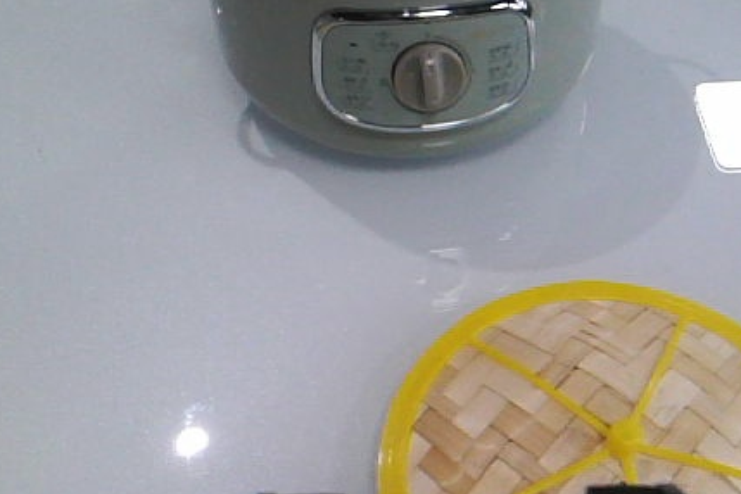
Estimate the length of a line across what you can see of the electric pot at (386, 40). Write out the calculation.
Actual size ≈ 22.4 cm
Opposite edges: (221, 41), (593, 41)
Apparent size = 593 - 221 = 372 px
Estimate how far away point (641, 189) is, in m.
0.532
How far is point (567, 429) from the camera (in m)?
0.389
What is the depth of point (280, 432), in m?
0.430
